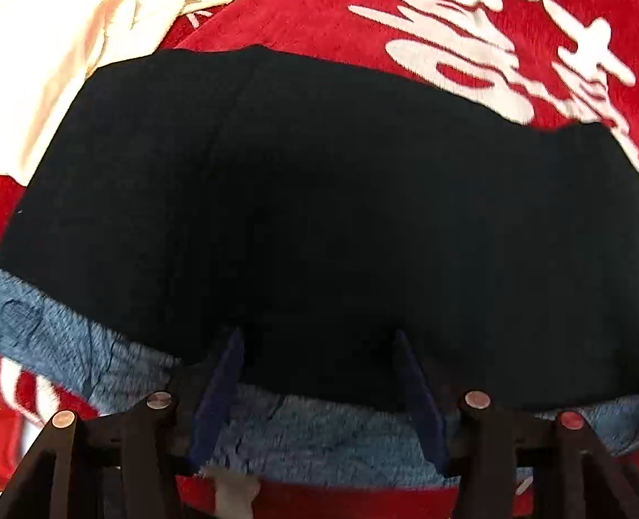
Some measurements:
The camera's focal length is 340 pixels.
depth of the spot at pixel (x=532, y=180) = 6 in
the spot at pixel (x=514, y=180) distance from lens = 6 in
farthest of the spot at pixel (x=162, y=178) and the spot at pixel (x=241, y=54) = the spot at pixel (x=241, y=54)
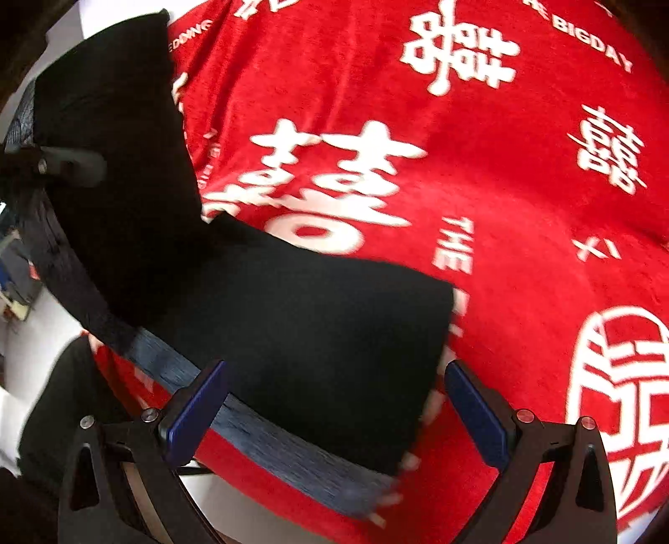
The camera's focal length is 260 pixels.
depth of the spot at pixel (x=474, y=226) = 11 in
the spot at pixel (x=446, y=457) distance from lens = 5 in
farthest of the spot at pixel (x=474, y=467) and the spot at pixel (x=448, y=231) = the spot at pixel (x=448, y=231)
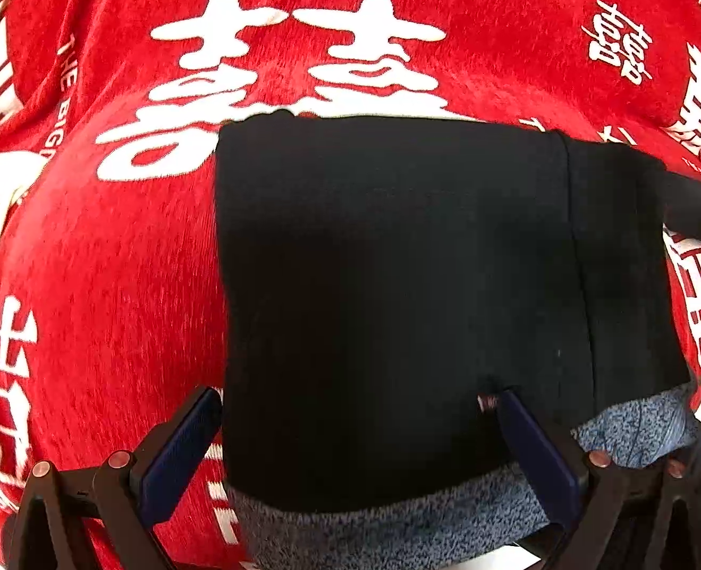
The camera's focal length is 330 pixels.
depth of the spot at pixel (x=406, y=544) = 3 in
the spot at pixel (x=454, y=348) distance from lens = 5 in
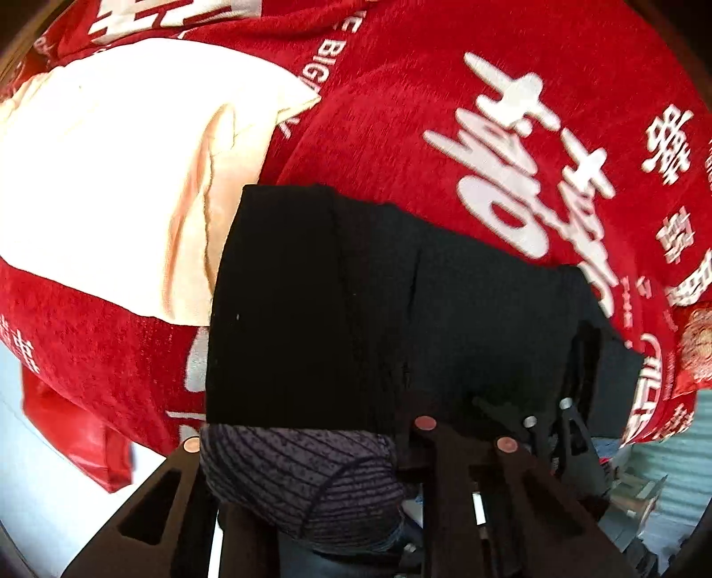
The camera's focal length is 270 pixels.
depth of the spot at pixel (x=315, y=146) = 9 in
the spot at pixel (x=389, y=155) distance from lens = 9 in
